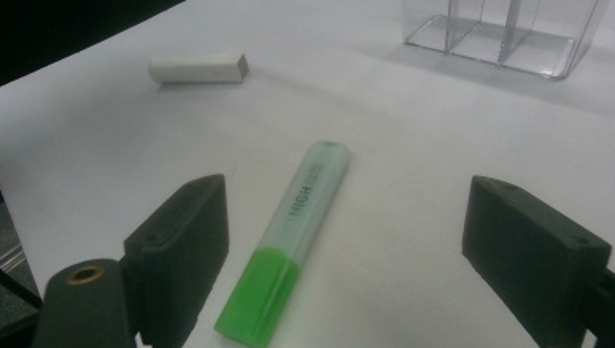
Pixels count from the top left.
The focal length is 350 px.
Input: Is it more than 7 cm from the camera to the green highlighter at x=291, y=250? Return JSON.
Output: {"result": true}
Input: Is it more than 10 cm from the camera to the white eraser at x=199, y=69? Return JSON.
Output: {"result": true}
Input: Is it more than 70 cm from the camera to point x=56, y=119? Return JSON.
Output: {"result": false}
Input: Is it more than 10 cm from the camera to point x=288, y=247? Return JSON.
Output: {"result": true}
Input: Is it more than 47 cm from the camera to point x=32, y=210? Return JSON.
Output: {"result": false}
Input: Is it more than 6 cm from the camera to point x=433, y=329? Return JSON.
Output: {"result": true}
